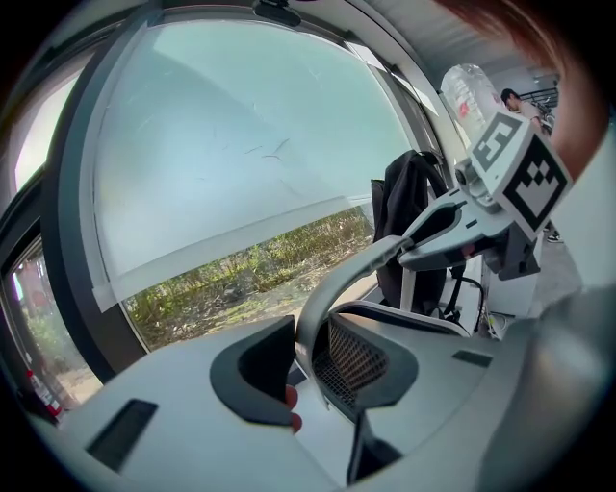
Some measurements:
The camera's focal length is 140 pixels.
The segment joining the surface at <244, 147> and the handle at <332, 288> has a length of 38 centimetres.
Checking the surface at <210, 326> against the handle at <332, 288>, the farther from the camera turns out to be the surface at <210, 326>.
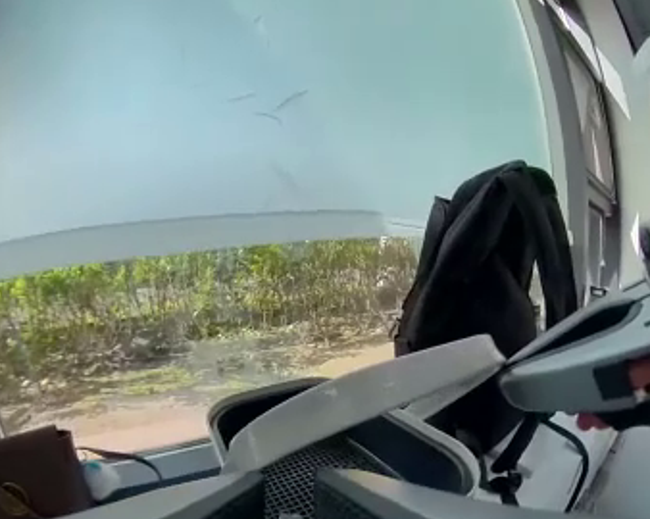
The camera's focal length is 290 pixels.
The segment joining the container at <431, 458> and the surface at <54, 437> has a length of 38 centimetres.
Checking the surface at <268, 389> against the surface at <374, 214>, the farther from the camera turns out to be the surface at <374, 214>.
